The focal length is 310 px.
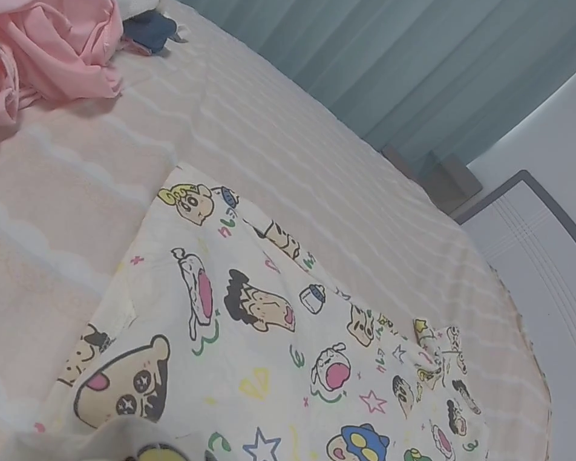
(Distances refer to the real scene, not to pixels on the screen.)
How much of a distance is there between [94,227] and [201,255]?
72 millimetres

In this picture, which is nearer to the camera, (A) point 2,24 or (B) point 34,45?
(A) point 2,24

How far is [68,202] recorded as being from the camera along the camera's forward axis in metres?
0.161

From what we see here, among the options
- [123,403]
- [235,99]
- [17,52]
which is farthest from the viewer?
[235,99]

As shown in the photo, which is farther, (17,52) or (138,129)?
(138,129)

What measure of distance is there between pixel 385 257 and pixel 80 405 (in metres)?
0.500

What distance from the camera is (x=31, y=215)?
137 millimetres

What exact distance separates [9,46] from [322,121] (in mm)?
840

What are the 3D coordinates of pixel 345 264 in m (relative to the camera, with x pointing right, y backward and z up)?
(0.069, -0.390, -0.039)

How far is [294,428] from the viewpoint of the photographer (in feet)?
0.574

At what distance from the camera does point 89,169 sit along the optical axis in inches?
7.51

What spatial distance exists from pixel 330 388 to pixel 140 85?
0.368m

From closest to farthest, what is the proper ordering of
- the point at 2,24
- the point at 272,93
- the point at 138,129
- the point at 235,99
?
1. the point at 2,24
2. the point at 138,129
3. the point at 235,99
4. the point at 272,93

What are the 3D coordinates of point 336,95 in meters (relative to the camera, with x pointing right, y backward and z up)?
(0.236, -1.435, 0.600)

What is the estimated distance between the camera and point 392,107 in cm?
148.2

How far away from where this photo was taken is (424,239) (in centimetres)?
81.2

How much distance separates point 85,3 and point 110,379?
0.282 m

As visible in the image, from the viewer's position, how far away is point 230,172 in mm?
331

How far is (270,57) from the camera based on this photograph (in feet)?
4.306

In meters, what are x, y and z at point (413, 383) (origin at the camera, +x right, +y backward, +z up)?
(0.146, -0.324, -0.157)

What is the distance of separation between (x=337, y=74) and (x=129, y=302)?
4.782 ft

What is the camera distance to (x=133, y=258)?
0.554 feet
